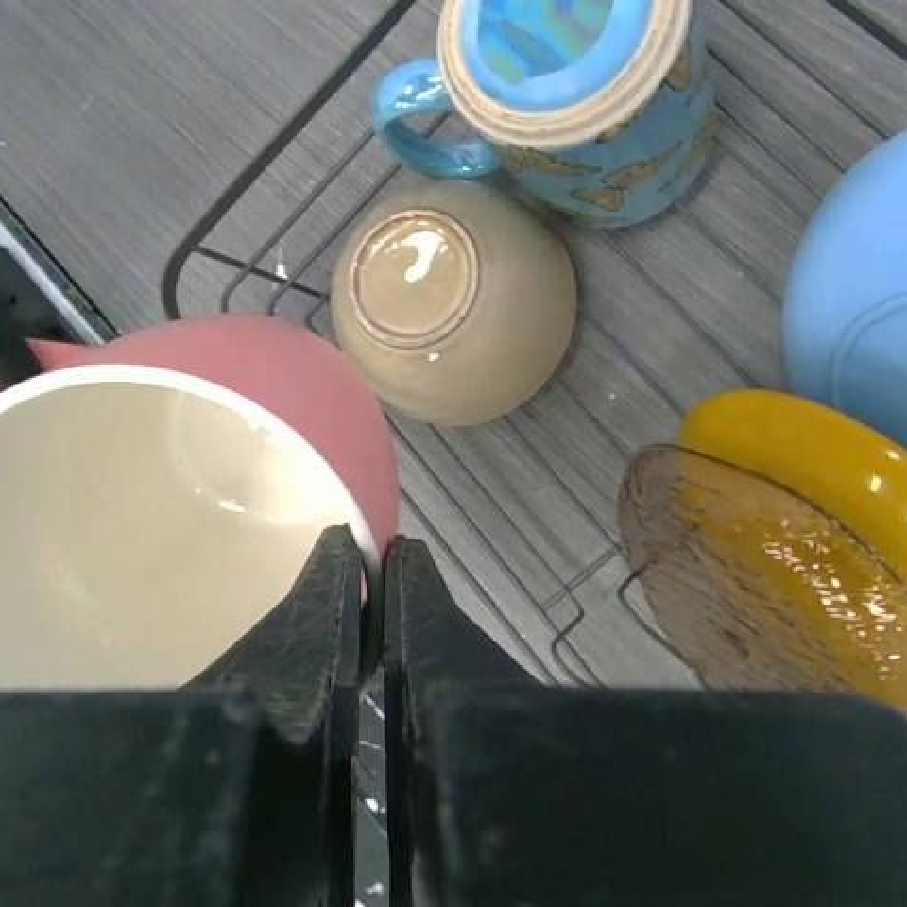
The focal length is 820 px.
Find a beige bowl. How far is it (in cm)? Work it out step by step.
Location: (450, 278)
Edge pixels: (366, 215), (540, 389)
Span in pixels = √((540 − 366)² + (389 − 215)²) = 246 px
True span ≈ 10.8 cm
Depth = focal length × true span / span in pixels = 820 × 10.8 / 246 = 36.0 cm
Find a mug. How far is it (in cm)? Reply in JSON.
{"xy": [135, 492], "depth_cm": 17.9}
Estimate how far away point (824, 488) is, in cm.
24.4
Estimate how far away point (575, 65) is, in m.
0.26
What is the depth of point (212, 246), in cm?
48.3
